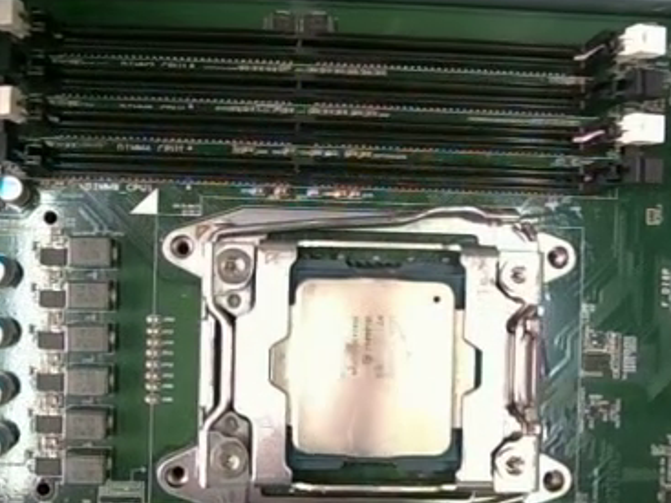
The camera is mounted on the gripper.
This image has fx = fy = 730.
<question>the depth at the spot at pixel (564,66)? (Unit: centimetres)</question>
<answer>19.0 centimetres.</answer>
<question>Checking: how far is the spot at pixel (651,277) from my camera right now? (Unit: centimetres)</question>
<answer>19.4 centimetres.</answer>
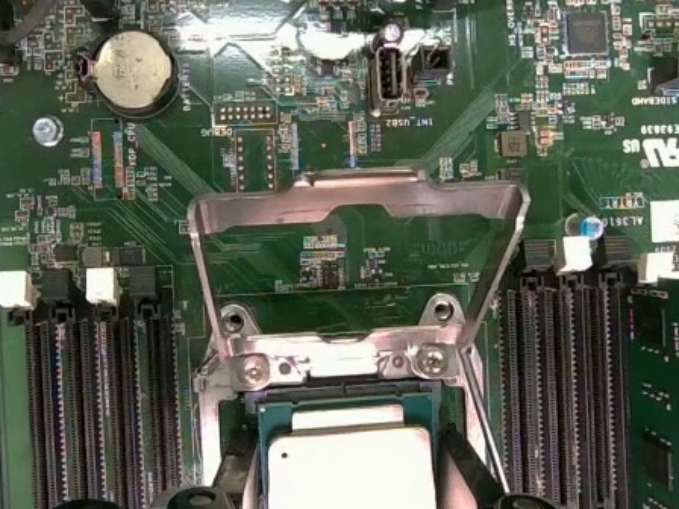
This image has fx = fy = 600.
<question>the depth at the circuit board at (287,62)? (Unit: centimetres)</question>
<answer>15.8 centimetres.</answer>
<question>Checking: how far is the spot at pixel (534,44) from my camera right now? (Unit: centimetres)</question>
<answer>16.5 centimetres.</answer>
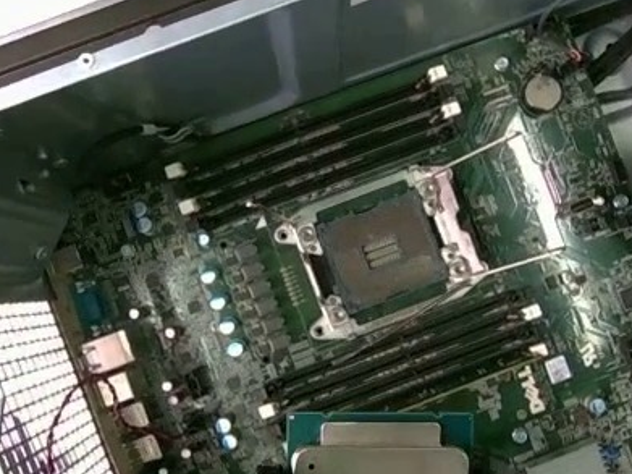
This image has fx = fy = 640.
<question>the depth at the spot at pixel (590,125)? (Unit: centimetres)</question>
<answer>35.2 centimetres.</answer>
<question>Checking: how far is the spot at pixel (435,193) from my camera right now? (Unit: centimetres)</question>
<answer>34.3 centimetres.</answer>
